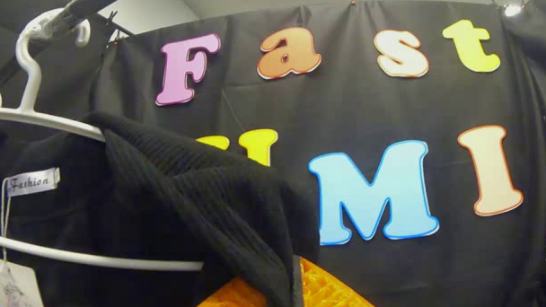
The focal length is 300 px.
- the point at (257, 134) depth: 90.8 centimeters
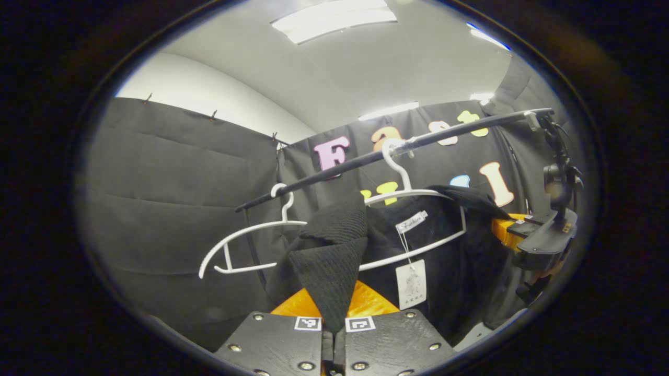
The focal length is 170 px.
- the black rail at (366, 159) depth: 29.0 centimeters
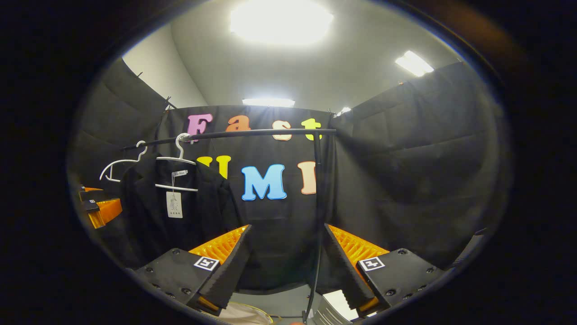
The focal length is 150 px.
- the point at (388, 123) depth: 76.8 centimeters
